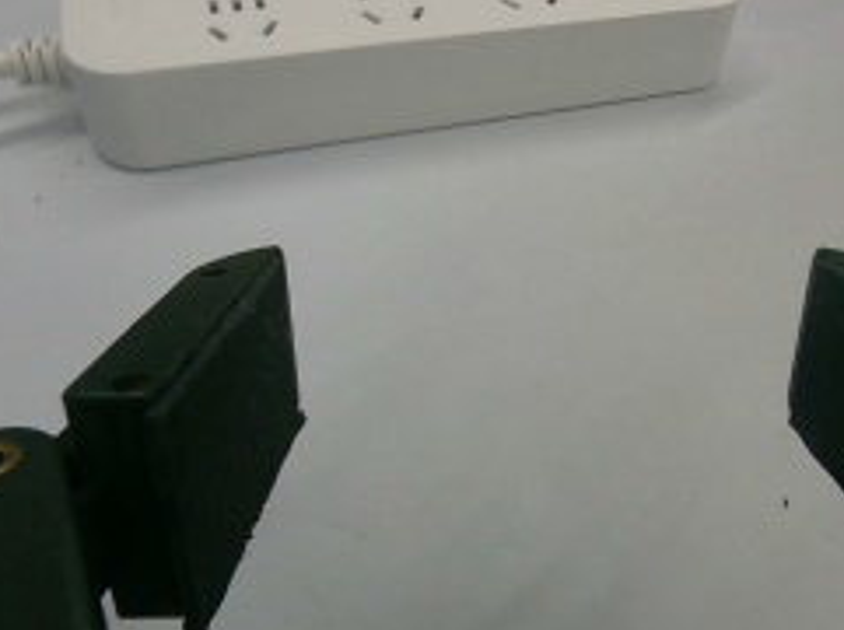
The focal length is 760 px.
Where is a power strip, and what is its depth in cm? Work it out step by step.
Location: (267, 43)
Edge pixels: (69, 65), (732, 7)
Size in the image = √((732 - 69)² + (65 - 7)²) = 666 px
True size ≈ 19.2 cm
Distance = focal length · true size / size in the image = 760 · 19.2 / 666 = 21.9 cm
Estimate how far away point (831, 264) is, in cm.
9.8
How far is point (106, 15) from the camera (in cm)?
20.7
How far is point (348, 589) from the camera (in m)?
0.15
